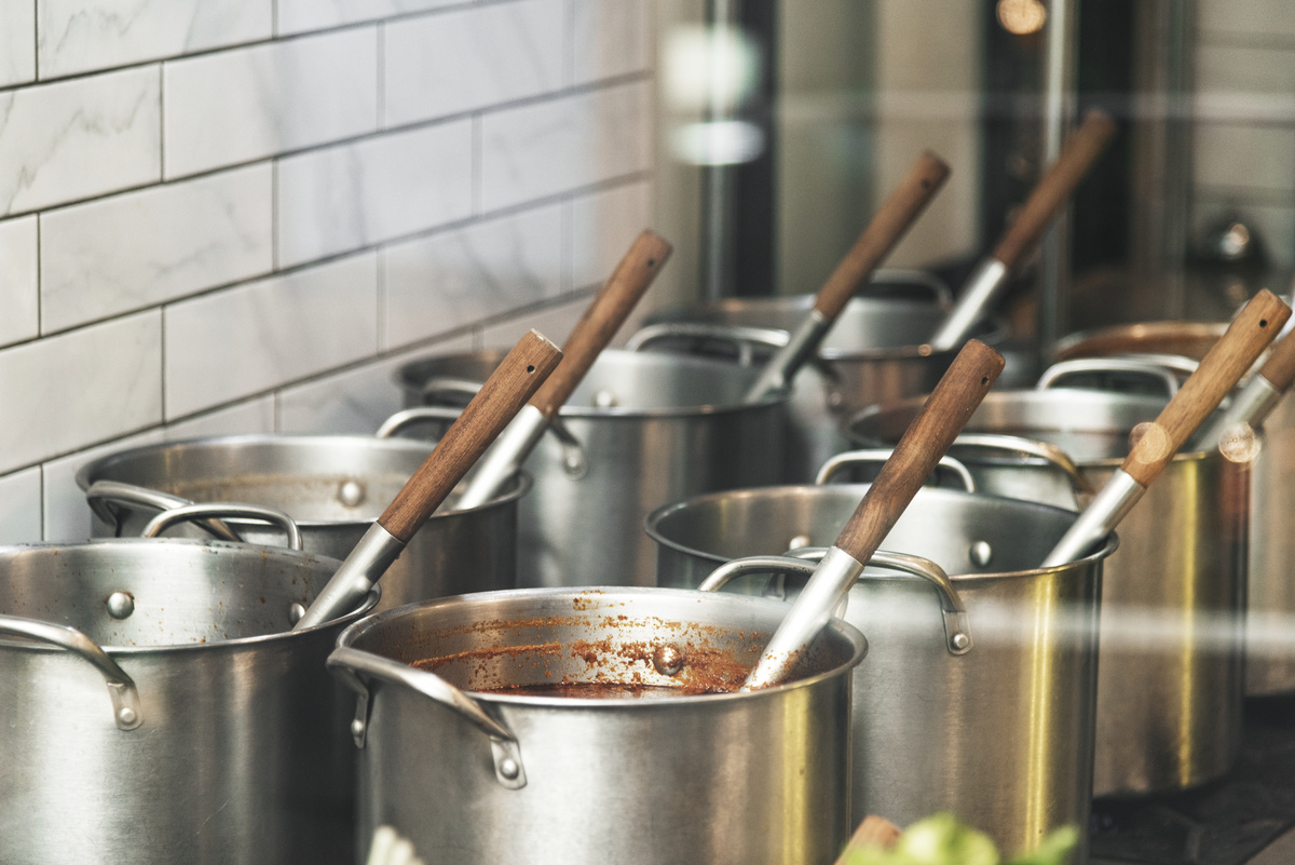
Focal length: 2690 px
Q: Need depth of the surface at (428, 181) from the camera. Measure in meters. A rough figure will do. Format: JSON
A: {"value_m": 2.3}
Q: What is the true 3D distance from the surface at (685, 449) to the large cooking pot at (317, 501), in meters? A rough figure will do. Format: JSON
A: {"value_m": 0.3}
Q: From the viewpoint of this shot, is the ladle at (880, 508) under 3 metres away? Format: JSON
A: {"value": true}
Q: Camera-to-metal loop handle at (880, 559) range, in meters? A rough figure will do. Format: JSON
A: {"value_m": 1.6}
